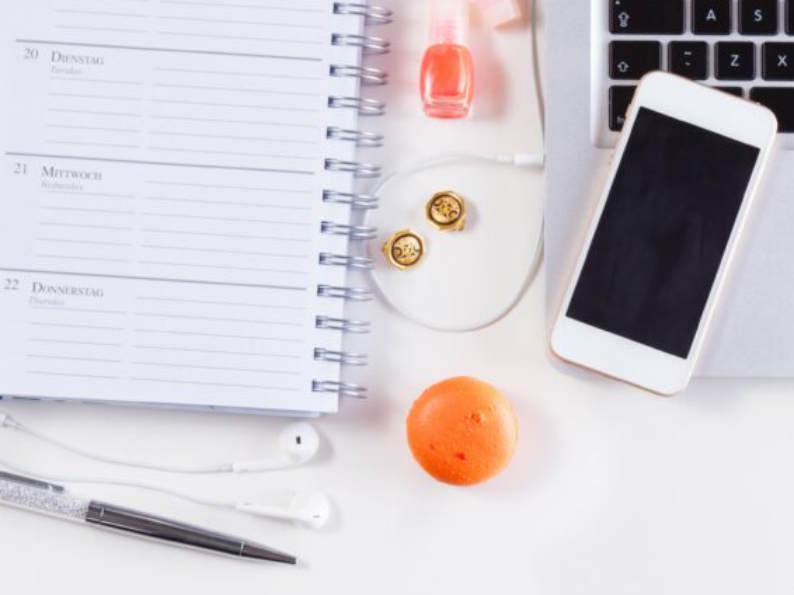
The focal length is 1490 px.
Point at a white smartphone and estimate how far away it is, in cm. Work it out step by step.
Pixel: (662, 233)
Opposite edges: (613, 373), (714, 90)
Size in the image = √((714 - 613)² + (373 - 90)²) = 300 px
Physical size ≈ 12.0 cm
Depth = focal length × physical size / size in the image = 1490 × 12.0 / 300 = 59.6 cm
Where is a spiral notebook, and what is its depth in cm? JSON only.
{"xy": [163, 143], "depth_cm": 61.8}
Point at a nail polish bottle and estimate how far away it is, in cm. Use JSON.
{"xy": [446, 61], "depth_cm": 61.4}
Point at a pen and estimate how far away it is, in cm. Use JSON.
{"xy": [101, 514], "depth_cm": 61.2}
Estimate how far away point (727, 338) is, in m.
0.596
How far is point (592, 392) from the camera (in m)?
0.619
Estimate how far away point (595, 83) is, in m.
0.603
